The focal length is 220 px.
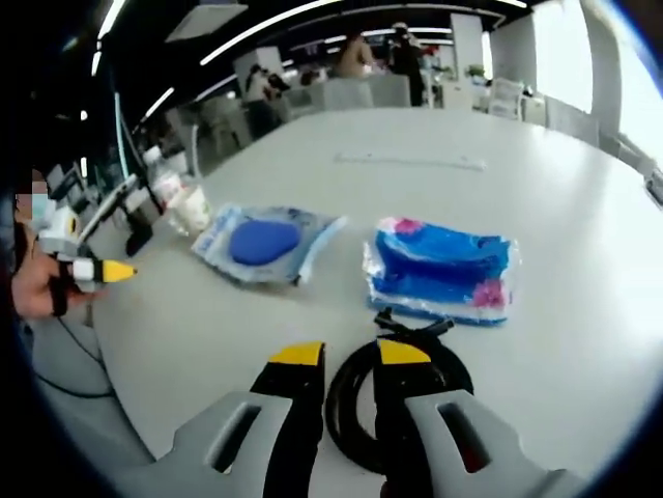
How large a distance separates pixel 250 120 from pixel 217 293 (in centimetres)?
381.1

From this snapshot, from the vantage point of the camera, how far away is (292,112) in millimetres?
2480

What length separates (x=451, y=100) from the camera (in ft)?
6.972

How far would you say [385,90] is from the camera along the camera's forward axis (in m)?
0.841

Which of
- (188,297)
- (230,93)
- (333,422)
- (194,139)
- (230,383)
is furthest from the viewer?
(230,93)

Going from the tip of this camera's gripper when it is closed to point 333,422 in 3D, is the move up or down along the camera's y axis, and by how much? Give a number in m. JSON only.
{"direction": "down", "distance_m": 0.060}

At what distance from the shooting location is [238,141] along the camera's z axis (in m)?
3.674

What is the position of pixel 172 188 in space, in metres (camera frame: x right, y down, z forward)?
(-0.283, -0.093, 0.281)

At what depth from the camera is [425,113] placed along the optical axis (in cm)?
66.4

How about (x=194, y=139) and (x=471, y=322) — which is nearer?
(x=471, y=322)

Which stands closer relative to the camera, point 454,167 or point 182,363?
point 182,363

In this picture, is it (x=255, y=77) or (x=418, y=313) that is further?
(x=255, y=77)

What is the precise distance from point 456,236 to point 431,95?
9.650 ft

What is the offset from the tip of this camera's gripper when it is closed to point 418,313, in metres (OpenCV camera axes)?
(0.052, 0.002, 0.038)

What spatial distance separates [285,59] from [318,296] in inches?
158.60

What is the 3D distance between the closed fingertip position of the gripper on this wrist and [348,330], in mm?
46

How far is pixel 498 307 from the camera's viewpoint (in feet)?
0.490

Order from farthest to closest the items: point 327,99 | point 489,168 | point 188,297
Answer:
point 327,99, point 489,168, point 188,297

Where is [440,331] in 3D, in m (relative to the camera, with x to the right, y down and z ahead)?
(0.071, 0.062, 0.135)

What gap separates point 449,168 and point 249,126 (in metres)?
3.981

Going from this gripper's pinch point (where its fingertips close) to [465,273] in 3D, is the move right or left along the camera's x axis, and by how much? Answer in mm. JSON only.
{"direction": "right", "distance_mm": 97}

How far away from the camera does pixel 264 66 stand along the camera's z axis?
263.2 centimetres

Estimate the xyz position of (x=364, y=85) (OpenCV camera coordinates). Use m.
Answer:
(0.113, -0.768, 0.865)

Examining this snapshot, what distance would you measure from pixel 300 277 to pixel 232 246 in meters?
0.134

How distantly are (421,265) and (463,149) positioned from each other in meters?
0.353

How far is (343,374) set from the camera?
13.1 cm

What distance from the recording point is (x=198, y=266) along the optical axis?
0.875 feet
